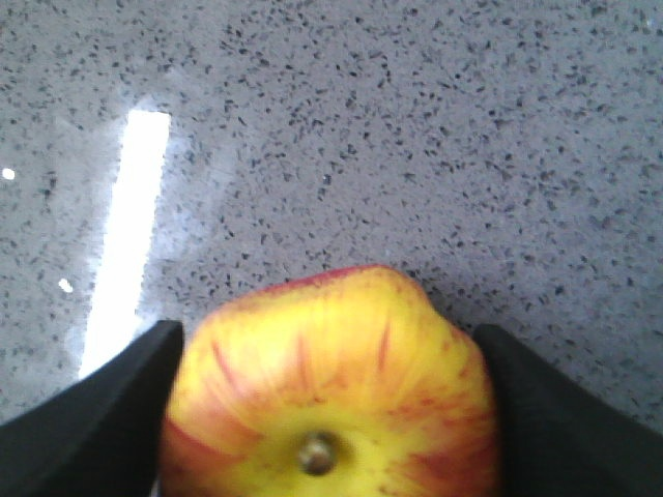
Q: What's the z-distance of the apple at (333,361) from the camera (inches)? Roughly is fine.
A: 3 in, roughly.
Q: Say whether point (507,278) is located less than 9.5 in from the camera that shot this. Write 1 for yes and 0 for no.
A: 1
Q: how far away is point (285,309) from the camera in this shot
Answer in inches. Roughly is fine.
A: 3 in or so.
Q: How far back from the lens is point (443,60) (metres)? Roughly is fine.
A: I'd say 0.16 m.
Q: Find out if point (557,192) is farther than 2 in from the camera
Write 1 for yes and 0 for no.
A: 1
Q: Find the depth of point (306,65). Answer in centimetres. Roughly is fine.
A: About 16 cm.
